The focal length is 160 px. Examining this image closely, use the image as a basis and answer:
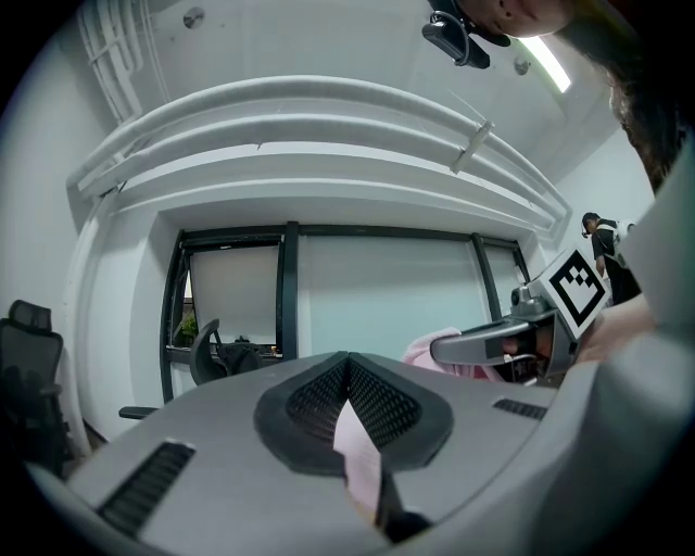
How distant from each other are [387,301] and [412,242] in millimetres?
558

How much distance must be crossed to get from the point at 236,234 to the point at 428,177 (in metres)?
1.411

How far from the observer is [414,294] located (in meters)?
1.164

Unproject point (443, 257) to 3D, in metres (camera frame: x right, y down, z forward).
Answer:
(0.846, -0.167, 1.311)

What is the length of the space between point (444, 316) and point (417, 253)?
0.550 meters

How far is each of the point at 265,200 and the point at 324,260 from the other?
53.8cm

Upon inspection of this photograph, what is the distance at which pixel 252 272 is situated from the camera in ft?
3.463

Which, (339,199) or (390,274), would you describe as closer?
(339,199)

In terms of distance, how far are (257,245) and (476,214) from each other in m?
1.692

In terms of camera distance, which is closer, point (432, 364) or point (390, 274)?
point (432, 364)

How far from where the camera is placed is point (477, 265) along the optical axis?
132.7 cm

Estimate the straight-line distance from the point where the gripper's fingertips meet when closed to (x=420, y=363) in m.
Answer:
0.107

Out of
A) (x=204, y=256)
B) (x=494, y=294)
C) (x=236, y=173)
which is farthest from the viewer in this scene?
(x=494, y=294)

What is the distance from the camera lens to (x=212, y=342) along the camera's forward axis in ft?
3.297

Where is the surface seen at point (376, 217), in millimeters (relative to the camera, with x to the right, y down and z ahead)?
(206, -420, 1111)

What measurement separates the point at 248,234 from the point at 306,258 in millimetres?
450

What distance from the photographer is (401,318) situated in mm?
1098

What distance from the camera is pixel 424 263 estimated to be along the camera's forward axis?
125.9 centimetres

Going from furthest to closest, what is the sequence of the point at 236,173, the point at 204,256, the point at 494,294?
the point at 494,294 → the point at 204,256 → the point at 236,173

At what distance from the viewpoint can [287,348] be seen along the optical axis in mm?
828

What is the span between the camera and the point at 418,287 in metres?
1.189

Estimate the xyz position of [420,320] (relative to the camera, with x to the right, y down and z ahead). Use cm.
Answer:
(53.7, 32.2, 111.4)

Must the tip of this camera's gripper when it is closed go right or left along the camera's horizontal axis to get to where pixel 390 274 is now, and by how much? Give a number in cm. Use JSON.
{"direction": "right", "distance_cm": 31.1}

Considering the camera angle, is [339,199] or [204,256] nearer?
[339,199]

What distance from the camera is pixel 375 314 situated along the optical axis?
3.541 feet

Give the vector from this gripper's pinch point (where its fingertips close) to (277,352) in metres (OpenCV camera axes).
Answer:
(-0.402, 0.375, 0.729)

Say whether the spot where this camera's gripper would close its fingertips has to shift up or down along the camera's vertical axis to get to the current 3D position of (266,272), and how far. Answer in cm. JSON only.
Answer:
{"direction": "up", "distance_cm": 8.7}
